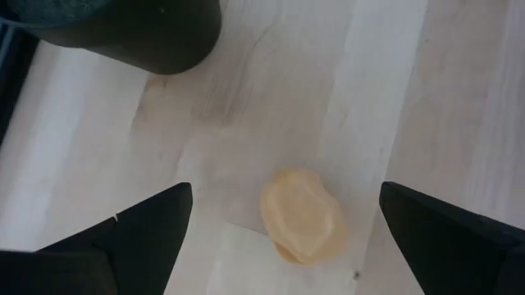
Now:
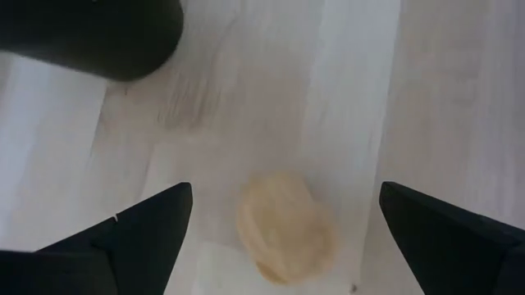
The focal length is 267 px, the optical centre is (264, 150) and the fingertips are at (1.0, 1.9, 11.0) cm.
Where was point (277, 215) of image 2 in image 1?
[296, 205]
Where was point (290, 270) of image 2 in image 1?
[304, 252]
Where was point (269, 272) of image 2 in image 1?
[286, 253]
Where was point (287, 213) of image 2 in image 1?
[305, 204]
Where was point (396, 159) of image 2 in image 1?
[406, 161]
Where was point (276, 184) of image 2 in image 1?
[297, 179]
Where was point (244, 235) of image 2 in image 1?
[266, 219]
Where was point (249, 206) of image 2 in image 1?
[272, 196]
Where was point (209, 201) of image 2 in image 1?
[234, 190]
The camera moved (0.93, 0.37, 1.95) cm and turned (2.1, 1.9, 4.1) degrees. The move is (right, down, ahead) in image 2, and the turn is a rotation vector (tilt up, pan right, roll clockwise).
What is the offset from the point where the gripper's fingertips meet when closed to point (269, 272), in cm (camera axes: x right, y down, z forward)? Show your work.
Same point in image 1: (286, 253)
Lens distortion: small
Corrected for the turn = (286, 253) rotated by (-2.1, -1.9, -4.1) degrees = (285, 263)
Parallax in x = 285 - 269 = 16 px
Pixels from centre = 285 - 264 = 21 px
Depth = (focal length * move right - pixels from centre * move ahead) / parallax = (267 * 0.93 - 21 * 1.95) / 16 = (248.31 - 40.95) / 16 = 207.36 / 16 = 13.0 cm
Right of the camera = (x - centre x) * depth / focal length = (269 - 264) * 13.0 / 267 = 0.2 cm
Down from the camera = (y - centre y) * depth / focal length = (272 - 150) * 13.0 / 267 = 5.9 cm
Offset = (right, down, depth) - fingertips = (0.2, 5.9, 13.0) - (1.0, 1.9, 11.0) = (-0.8, 4.0, 2.0) cm
Would the fingertips close on that exact spot? no
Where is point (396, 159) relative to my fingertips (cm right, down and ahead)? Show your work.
Same point in image 1: (406, 161)
Lens distortion: small
Corrected for the turn = (406, 161) rotated by (-2.1, -1.9, -4.1) degrees = (396, 161)
Parallax in y = 161 - 159 = 2 px, too small to triangulate
Estimated depth ~ 14.9 cm
Right of the camera = (x - centre x) * depth / focal length = (396 - 264) * 14.9 / 267 = 7.4 cm
Down from the camera = (y - centre y) * depth / focal length = (159 - 150) * 14.9 / 267 = 0.5 cm
Offset = (right, down, depth) - fingertips = (7.4, 0.5, 14.9) - (1.0, 1.9, 11.0) = (6.4, -1.4, 3.9) cm
Would the fingertips close on that exact spot? no
